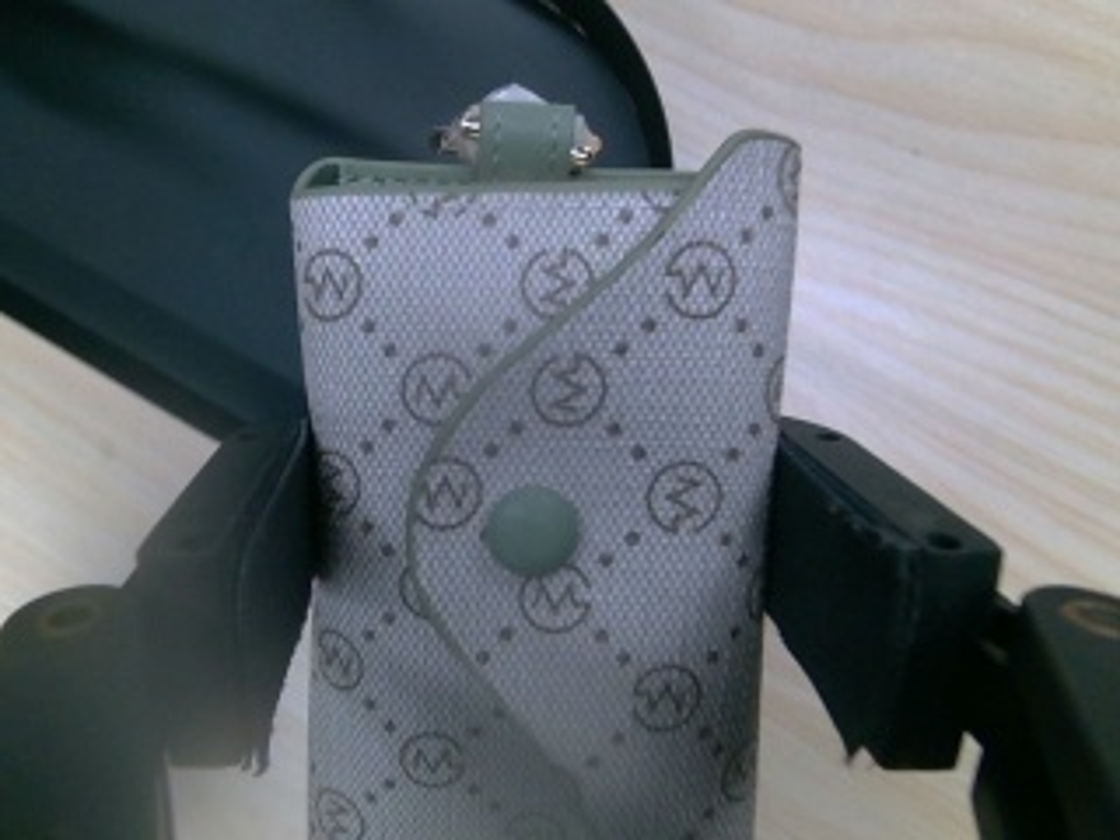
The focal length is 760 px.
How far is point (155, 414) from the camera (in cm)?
24.2
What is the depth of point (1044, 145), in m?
0.197
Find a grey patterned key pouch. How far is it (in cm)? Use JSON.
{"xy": [540, 299], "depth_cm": 8.2}
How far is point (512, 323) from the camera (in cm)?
8.2
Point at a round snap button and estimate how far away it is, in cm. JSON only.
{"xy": [530, 533], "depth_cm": 8.3}
